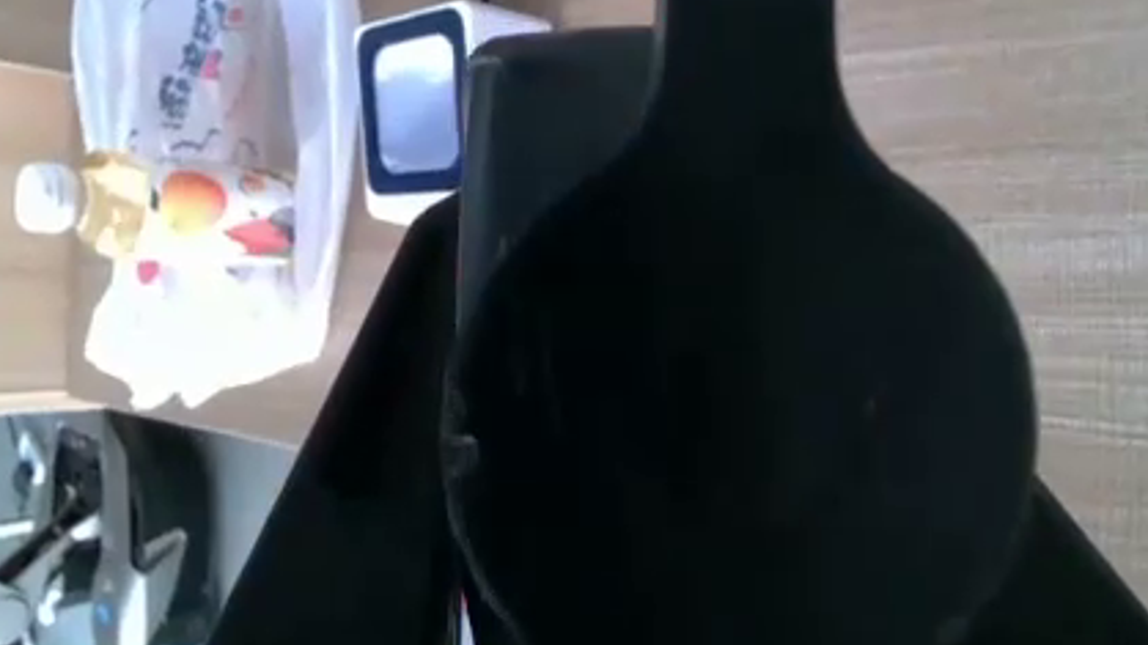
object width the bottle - 5.7 centimetres
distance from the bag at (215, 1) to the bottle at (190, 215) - 16.1 centimetres
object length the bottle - 16.1 centimetres
